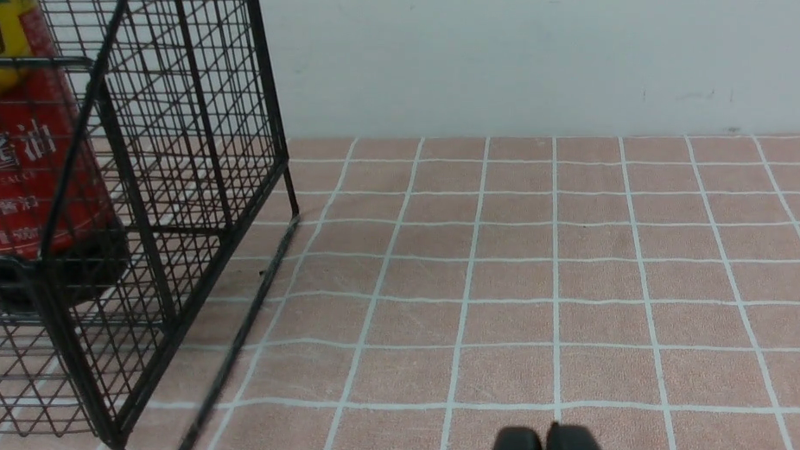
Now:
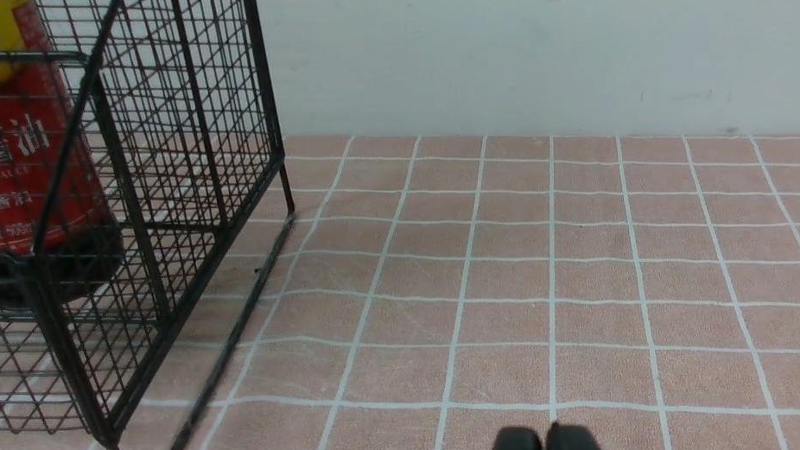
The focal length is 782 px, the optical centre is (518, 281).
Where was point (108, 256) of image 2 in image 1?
[114, 259]
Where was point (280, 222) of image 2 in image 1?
[284, 224]
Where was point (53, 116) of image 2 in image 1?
[59, 121]
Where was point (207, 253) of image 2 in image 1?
[213, 256]
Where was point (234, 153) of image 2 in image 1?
[239, 156]
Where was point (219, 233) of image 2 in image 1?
[224, 236]
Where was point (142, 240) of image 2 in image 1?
[148, 244]
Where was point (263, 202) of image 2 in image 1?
[267, 205]
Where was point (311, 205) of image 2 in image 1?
[315, 208]
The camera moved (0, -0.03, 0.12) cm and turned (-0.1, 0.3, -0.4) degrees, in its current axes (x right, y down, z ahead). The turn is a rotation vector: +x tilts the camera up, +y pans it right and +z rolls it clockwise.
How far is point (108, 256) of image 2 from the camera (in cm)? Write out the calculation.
Match in image 1: (114, 259)
Lens distortion: small
Corrected for the turn = (114, 259) rotated by (0.1, -0.3, 0.4) degrees = (109, 255)
Parallax in x = 109 - 108 = 1 px, too small to triangulate
Depth ≈ 36.1 cm
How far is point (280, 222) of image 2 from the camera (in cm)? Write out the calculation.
Match in image 1: (284, 224)
Lens distortion: small
Corrected for the turn = (284, 224) rotated by (0.1, -0.3, 0.4) degrees = (280, 221)
Parallax in y = 221 - 222 = -1 px, too small to triangulate
Depth ≈ 50.2 cm
